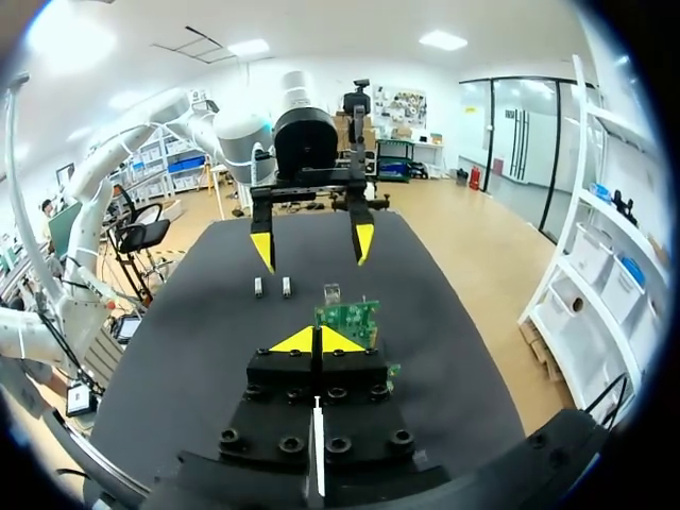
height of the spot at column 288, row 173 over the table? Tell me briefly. Its height is 252 mm.
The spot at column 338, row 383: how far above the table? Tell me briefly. It's 231 mm up.
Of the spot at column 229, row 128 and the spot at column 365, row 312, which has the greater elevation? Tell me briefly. The spot at column 229, row 128 is higher.
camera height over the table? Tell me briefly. It's 309 mm up.
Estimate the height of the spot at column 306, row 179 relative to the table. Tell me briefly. It's 245 mm up.
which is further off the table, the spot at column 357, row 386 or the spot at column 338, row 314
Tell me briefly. The spot at column 357, row 386 is higher.
